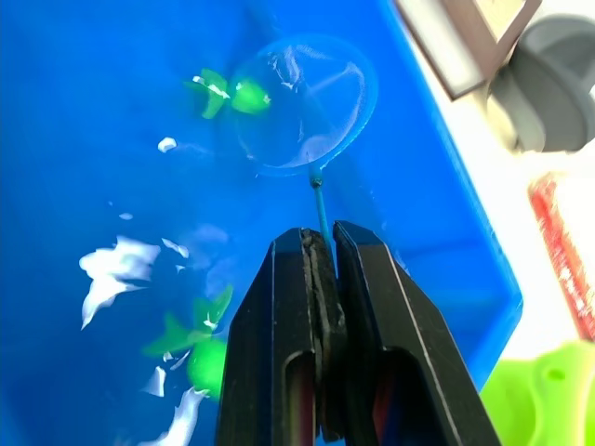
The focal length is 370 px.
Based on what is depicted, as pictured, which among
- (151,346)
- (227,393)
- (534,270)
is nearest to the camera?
(227,393)

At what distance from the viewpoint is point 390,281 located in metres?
0.066

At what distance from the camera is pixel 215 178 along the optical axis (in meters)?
0.170

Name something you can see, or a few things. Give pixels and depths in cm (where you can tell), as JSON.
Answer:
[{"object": "ring", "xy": [305, 103]}, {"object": "green fish", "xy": [249, 97], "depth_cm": 17.8}]

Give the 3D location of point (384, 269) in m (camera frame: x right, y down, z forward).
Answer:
(0.016, 0.009, 0.069)

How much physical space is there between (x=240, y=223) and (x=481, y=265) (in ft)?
0.391

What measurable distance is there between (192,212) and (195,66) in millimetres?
73

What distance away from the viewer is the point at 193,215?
6.40 inches

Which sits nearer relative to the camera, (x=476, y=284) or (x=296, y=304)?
(x=296, y=304)

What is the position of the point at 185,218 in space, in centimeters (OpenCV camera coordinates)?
(-5.0, -0.1, 16.1)

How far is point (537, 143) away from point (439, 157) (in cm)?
25.3

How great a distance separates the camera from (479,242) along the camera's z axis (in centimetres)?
17.5

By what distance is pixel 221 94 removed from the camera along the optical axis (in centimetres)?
17.8

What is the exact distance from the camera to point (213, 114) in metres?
0.176

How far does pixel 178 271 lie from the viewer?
15.2cm

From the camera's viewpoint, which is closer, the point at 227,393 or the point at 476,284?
the point at 227,393

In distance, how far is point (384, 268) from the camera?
0.226ft

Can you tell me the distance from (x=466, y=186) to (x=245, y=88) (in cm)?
11.6
